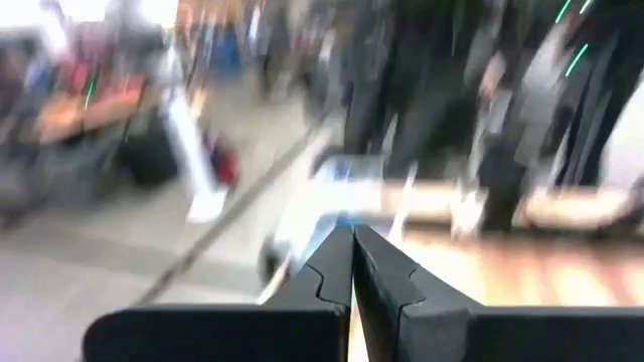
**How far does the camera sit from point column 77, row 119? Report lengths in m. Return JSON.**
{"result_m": 2.832}

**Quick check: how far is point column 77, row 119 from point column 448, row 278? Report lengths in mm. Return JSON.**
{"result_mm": 3356}

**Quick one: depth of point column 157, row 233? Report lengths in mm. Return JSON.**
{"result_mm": 2583}

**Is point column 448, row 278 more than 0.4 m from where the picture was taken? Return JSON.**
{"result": true}

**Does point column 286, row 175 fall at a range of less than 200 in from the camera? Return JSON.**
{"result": true}

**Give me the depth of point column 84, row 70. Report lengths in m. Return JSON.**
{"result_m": 3.124}

